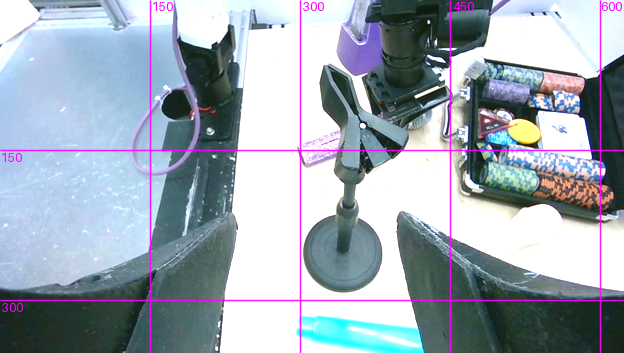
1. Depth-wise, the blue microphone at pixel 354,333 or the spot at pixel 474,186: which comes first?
The blue microphone at pixel 354,333
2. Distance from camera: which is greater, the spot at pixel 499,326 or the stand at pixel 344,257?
The stand at pixel 344,257
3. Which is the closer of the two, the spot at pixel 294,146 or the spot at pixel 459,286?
The spot at pixel 459,286
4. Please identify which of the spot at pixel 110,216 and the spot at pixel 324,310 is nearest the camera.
The spot at pixel 324,310
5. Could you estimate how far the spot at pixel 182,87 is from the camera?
615 mm
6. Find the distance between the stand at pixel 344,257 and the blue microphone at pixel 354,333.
97 mm
